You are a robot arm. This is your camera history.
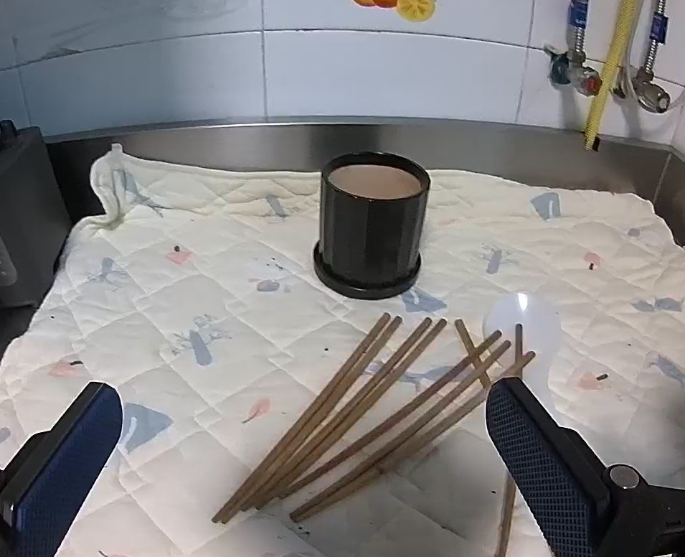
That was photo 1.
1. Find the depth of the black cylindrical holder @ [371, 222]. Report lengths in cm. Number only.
38.1
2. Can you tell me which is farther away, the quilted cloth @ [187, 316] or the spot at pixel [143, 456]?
quilted cloth @ [187, 316]
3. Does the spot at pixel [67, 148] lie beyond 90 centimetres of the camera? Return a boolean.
false
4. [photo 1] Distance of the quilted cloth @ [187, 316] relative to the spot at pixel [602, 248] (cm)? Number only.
50.6
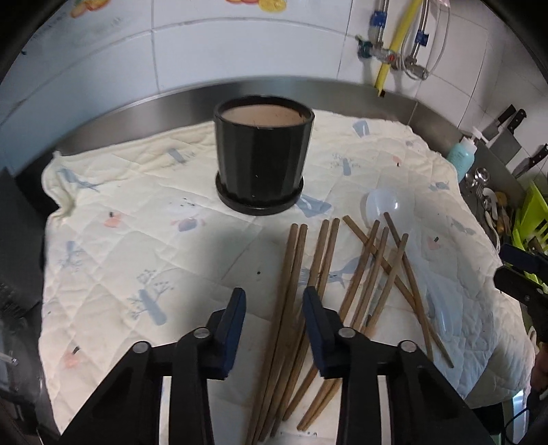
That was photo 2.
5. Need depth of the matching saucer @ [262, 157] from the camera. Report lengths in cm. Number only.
18.4
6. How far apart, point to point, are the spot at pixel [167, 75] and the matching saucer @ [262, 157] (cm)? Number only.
22.0
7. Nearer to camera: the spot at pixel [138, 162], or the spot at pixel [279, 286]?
spot at pixel [279, 286]
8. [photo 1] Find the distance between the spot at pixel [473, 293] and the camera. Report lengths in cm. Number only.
44.6
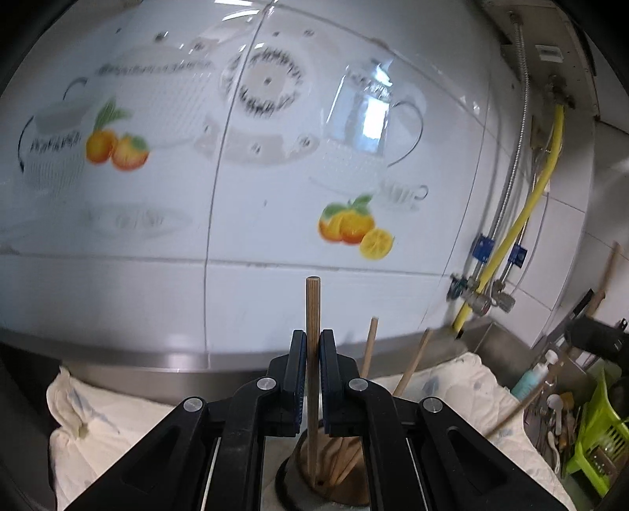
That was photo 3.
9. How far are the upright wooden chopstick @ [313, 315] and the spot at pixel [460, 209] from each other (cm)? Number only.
29.5
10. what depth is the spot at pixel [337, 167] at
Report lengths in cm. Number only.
20.6
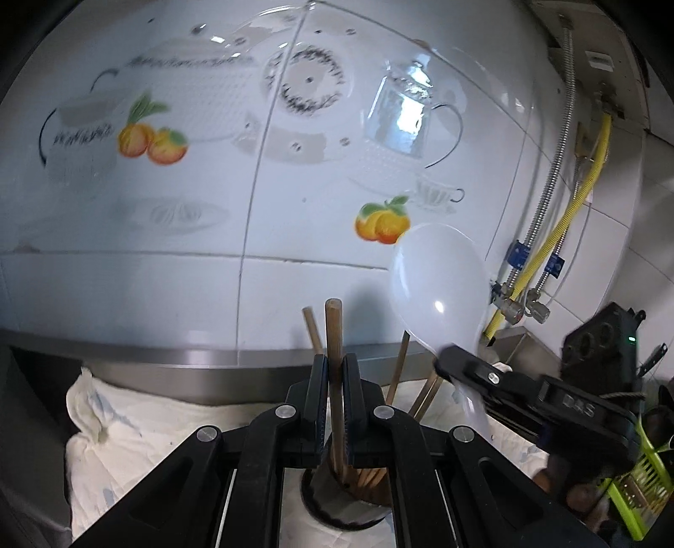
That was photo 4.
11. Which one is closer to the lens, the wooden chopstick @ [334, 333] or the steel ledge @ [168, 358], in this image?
wooden chopstick
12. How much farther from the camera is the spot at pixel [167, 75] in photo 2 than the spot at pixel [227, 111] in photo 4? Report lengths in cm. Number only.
6.1
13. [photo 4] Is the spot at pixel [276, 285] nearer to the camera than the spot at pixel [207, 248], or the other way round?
spot at pixel [207, 248]
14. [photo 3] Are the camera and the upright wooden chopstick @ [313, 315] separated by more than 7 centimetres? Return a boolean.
true
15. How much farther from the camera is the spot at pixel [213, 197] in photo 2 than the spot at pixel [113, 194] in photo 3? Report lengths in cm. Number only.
11.6
